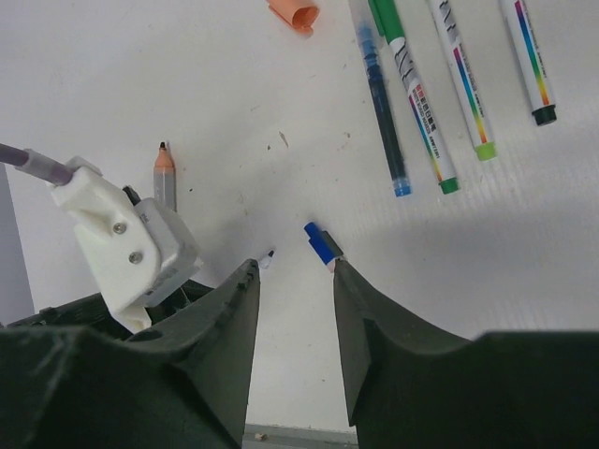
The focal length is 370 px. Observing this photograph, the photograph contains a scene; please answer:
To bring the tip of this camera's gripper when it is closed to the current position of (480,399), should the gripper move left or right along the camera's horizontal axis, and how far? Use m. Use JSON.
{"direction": "right", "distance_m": 0.020}

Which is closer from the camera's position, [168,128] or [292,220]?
[292,220]

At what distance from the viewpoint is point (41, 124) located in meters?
0.548

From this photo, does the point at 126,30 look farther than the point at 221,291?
Yes

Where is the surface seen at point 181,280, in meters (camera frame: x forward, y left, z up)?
(0.185, 0.061, -0.027)

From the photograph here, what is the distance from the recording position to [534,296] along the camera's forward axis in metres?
0.197

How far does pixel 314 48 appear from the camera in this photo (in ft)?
0.865

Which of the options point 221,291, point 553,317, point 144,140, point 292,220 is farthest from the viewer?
point 144,140

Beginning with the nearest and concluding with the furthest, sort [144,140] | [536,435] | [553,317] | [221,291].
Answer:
[536,435], [221,291], [553,317], [144,140]

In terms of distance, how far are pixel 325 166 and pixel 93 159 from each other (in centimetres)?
35.0

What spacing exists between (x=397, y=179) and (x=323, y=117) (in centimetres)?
7.5

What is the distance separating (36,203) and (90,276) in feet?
0.631

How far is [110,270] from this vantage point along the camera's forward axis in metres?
0.168

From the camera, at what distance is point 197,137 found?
345 mm

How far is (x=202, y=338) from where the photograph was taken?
0.073m

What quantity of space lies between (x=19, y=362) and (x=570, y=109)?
0.231m

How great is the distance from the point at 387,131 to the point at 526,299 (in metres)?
0.126

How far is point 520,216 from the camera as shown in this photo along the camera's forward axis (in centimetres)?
19.8

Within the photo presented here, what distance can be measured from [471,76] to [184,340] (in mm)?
205

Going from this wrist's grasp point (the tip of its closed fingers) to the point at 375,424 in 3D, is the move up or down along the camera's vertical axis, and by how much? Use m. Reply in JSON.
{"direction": "down", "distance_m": 0.023}

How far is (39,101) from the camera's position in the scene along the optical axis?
545mm

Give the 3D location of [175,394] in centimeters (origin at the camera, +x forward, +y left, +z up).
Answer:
(5.4, 1.9, -2.5)

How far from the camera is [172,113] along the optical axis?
36.3 centimetres

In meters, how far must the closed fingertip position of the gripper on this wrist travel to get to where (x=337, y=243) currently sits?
0.121

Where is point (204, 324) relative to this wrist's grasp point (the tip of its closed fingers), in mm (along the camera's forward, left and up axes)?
(-66, 21, -5)

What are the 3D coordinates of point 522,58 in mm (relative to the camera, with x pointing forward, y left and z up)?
(184, -113, 86)

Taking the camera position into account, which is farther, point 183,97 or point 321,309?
point 183,97
